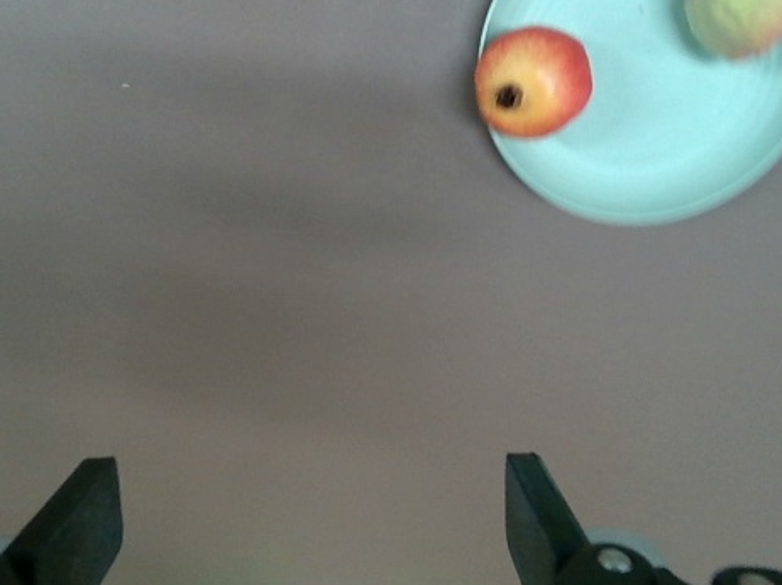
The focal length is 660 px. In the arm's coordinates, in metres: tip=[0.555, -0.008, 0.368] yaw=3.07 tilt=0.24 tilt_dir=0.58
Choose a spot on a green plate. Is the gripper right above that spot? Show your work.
Green plate: pixel (681, 127)
Spot straight below the gripper: (427, 183)
Error right in the image ≈ 0.183 m
Error up in the image ≈ 0.046 m
Image right, in the arm's axes = (cos(yaw), sin(yaw)) = (cos(3.07), sin(3.07)) = (-0.997, 0.072)
Image up, in the arm's axes = (-sin(yaw), cos(yaw)) = (-0.072, -0.997)
Move = error right × image right + error up × image up = 0.183 × (-0.997, 0.072) + 0.046 × (-0.072, -0.997) = (-0.186, -0.033) m
Target = tip + move = (0.555, -0.008) + (-0.186, -0.033) = (0.369, -0.041) m
Distance to move = √((-0.186)² + (-0.033)²) = 0.189 m
Lined up (within 0.02 m)? 0.189 ≥ 0.02, so no
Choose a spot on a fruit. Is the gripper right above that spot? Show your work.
Fruit: pixel (534, 73)
Spot straight below the gripper: (427, 183)
Error right in the image ≈ 0.072 m
Error up in the image ≈ 0.086 m
Image right, in the arm's axes = (cos(yaw), sin(yaw)) = (cos(3.07), sin(3.07)) = (-0.997, 0.072)
Image up, in the arm's axes = (-sin(yaw), cos(yaw)) = (-0.072, -0.997)
Move = error right × image right + error up × image up = 0.072 × (-0.997, 0.072) + 0.086 × (-0.072, -0.997) = (-0.078, -0.081) m
Target = tip + move = (0.555, -0.008) + (-0.078, -0.081) = (0.477, -0.089) m
Distance to move = √((-0.078)² + (-0.081)²) = 0.112 m
Lined up (within 0.02 m)? 0.112 ≥ 0.02, so no
